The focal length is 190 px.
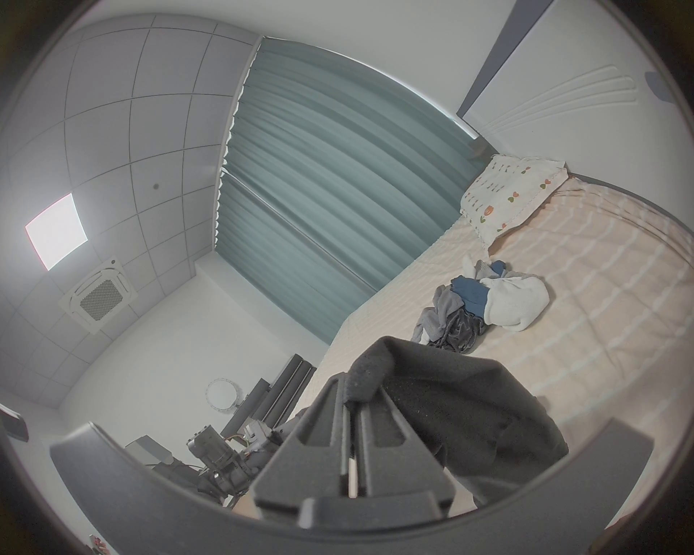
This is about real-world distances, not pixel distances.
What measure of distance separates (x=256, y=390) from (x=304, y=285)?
170.1cm

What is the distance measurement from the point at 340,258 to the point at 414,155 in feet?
4.21

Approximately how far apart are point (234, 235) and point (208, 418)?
2.83 meters

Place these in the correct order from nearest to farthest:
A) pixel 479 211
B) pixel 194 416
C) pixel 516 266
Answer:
pixel 516 266, pixel 479 211, pixel 194 416

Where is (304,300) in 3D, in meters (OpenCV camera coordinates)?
(-0.625, 0.358, 2.808)

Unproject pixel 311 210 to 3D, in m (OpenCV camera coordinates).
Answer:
(-0.363, -0.709, 1.913)

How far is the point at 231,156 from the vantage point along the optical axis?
1.88m

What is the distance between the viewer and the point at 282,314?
10.329 feet

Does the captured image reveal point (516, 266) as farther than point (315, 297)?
No

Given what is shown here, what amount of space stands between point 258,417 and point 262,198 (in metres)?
2.88

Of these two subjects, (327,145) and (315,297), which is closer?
(327,145)

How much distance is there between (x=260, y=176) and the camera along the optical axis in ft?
6.22

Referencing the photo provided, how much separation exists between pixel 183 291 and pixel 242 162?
2540 millimetres

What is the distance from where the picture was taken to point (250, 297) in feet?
9.89

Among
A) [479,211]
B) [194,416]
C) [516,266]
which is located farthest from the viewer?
[194,416]

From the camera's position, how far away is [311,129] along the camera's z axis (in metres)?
1.43

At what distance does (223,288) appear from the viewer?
112.07 inches

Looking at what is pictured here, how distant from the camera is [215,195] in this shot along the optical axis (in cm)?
228.5

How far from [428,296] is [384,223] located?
3.453 feet

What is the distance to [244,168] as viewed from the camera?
191.0 cm

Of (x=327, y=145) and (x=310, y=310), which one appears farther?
(x=310, y=310)

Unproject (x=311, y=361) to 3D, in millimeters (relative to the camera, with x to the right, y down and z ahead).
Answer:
(-576, 1403, 2944)

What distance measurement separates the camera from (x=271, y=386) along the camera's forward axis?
243.3 cm
